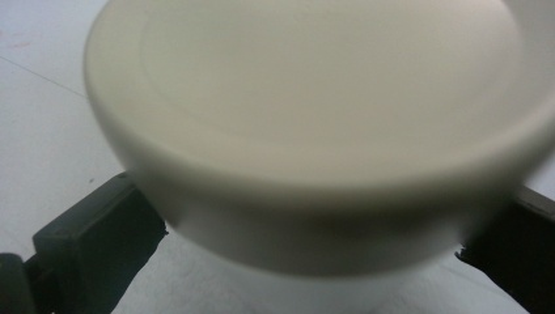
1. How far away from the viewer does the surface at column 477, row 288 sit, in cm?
In camera coordinates, the surface at column 477, row 288 has a depth of 12.1 centimetres.
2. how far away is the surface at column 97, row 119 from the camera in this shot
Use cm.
The surface at column 97, row 119 sits 19.8 centimetres from the camera.
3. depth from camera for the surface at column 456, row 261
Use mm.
The range from the camera to the surface at column 456, row 261 is 128 millimetres.
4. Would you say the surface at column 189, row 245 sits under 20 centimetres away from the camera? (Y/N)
Y
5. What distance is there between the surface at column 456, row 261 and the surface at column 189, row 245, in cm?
The estimated distance from the surface at column 189, row 245 to the surface at column 456, row 261 is 12.5 centimetres.
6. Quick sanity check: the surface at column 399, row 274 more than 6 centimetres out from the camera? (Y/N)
Y
